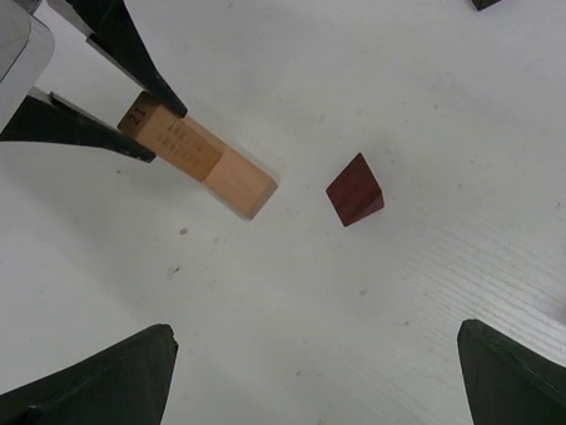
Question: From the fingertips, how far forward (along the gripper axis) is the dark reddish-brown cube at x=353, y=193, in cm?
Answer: 15.1 cm or so.

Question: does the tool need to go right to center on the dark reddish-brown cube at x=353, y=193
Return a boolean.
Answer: True

